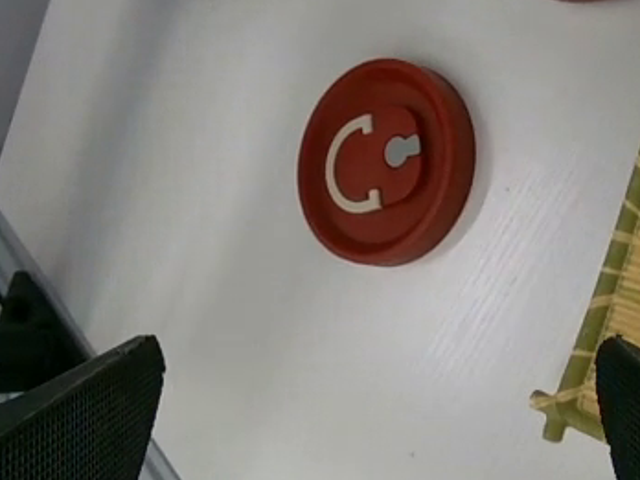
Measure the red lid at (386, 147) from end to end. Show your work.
Real size ≈ 11.3 cm
Edge pixels: (386, 59), (386, 263)
Size in the image = 263 - 59 = 204 px
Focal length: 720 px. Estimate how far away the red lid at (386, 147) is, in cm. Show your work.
Depth = focal length * real size / size in the image = 720 * 11.3 / 204 = 39.9 cm
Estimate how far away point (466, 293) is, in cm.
37.7
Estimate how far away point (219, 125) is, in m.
0.523
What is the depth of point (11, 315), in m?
0.690
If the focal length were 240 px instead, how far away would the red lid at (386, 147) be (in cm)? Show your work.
Depth = focal length * real size / size in the image = 240 * 11.3 / 204 = 13.3 cm
